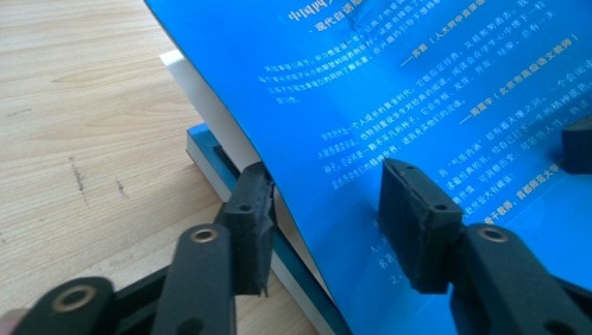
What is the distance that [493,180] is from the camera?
0.439 feet

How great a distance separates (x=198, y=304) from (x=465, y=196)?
12.4 cm

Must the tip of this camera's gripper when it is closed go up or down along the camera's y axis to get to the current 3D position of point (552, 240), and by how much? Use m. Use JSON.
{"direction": "down", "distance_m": 0.022}

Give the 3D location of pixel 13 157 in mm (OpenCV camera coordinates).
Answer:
(-187, -7, 199)

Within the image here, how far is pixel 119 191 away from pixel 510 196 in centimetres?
22.4

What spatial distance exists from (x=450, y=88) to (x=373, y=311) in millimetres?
109

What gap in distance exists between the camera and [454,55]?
5.82 inches

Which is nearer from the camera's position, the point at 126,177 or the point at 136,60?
the point at 126,177

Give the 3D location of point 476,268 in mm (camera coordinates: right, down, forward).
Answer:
(36, 20, 61)

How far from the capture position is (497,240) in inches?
2.53

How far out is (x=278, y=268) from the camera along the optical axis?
0.573 ft

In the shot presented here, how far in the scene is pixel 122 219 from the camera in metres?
0.192

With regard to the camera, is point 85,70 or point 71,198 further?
point 85,70

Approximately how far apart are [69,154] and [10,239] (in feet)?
0.206

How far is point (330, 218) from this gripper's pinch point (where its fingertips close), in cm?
1.6

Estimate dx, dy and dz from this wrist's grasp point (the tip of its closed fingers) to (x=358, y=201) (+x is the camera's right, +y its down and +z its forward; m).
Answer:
(0.016, 0.007, 0.015)

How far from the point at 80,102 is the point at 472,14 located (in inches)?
10.66

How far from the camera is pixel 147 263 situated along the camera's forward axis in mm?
182

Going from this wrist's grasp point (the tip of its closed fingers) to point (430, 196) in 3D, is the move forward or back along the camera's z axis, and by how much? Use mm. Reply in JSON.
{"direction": "back", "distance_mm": 37}

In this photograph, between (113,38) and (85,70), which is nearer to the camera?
(85,70)

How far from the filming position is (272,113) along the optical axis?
0.131m

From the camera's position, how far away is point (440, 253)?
74mm

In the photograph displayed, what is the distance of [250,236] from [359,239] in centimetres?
6.0

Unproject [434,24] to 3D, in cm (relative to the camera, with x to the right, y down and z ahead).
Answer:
(6.9, -7.2, 15.1)

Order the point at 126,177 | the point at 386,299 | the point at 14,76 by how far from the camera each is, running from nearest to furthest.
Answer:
the point at 386,299 → the point at 126,177 → the point at 14,76

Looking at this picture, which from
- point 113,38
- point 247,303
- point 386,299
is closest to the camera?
point 386,299

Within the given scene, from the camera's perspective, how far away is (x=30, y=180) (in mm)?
192
